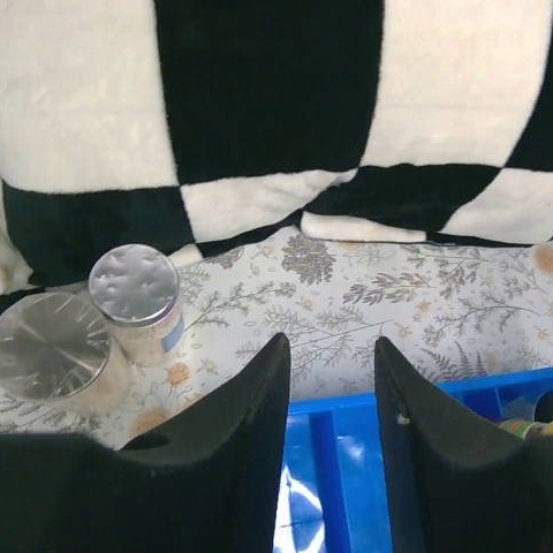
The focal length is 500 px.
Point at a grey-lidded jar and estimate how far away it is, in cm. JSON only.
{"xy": [133, 281], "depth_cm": 33.3}
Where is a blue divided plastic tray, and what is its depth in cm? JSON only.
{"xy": [333, 517], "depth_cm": 43.0}
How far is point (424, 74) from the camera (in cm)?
37.6
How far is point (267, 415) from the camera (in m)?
0.10
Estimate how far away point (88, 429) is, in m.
0.43
